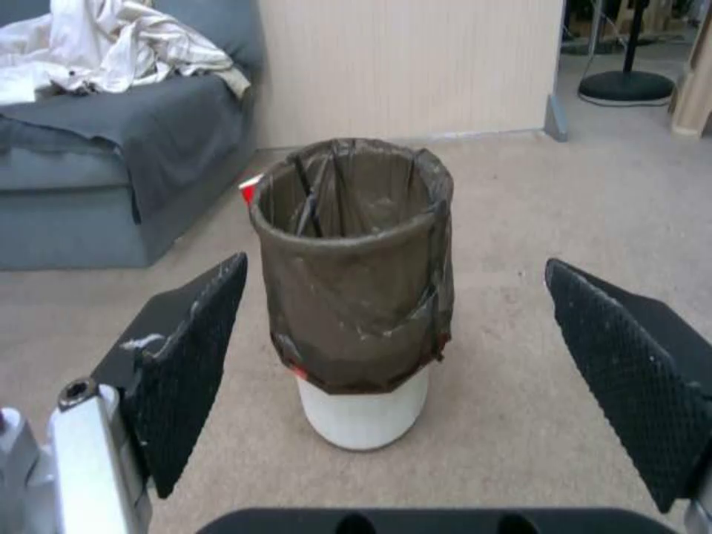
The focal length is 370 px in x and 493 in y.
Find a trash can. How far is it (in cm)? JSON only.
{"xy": [349, 216], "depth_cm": 58.2}
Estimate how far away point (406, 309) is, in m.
0.40
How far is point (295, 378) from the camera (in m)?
0.60
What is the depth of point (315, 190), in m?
0.56
